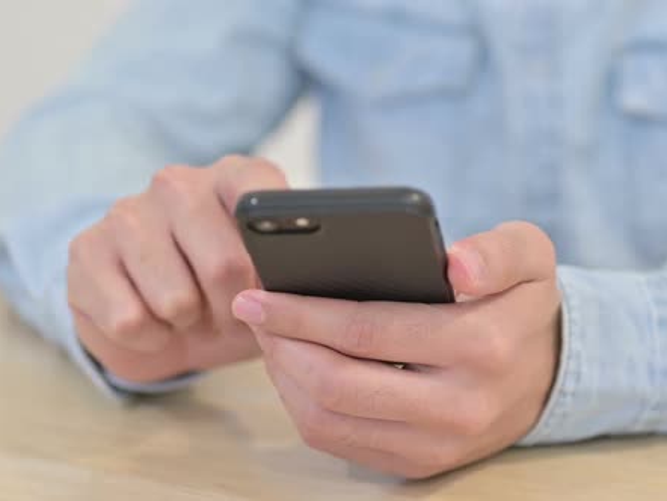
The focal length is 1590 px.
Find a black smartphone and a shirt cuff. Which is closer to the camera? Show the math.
Black smartphone: at (347, 243), depth: about 55.1 cm
Shirt cuff: at (616, 358), depth: about 64.3 cm
Compare the depths: 55.1 < 64.3
Closer to the camera: black smartphone
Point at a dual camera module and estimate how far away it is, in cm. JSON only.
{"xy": [285, 225], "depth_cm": 54.8}
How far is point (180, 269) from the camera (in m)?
0.656
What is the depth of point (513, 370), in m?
0.602
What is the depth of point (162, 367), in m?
0.695
